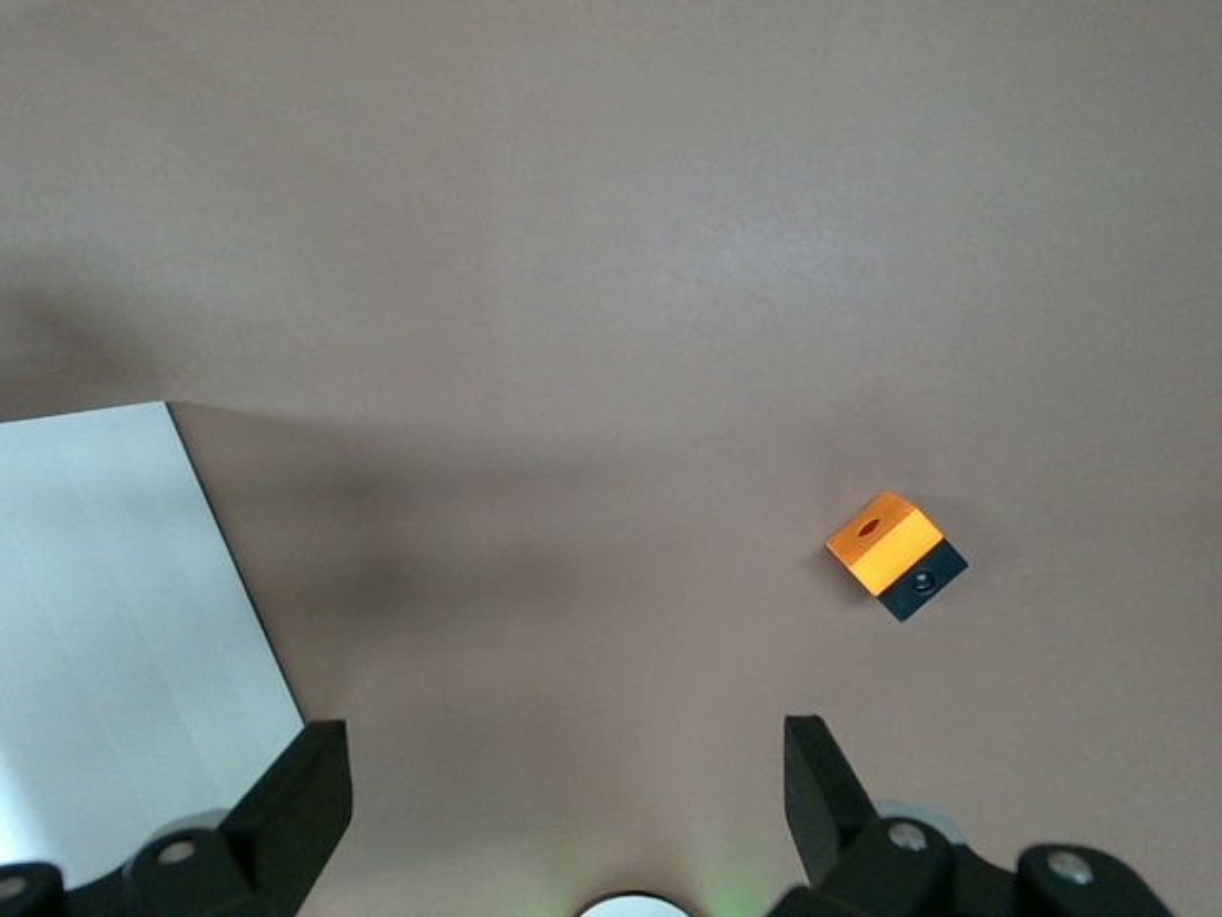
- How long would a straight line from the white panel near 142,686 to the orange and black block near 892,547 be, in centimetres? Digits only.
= 55.6
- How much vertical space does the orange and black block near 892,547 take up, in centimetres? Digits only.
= 7.5
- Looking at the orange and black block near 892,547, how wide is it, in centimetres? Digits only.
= 8.8
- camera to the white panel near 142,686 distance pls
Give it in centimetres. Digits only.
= 51.1
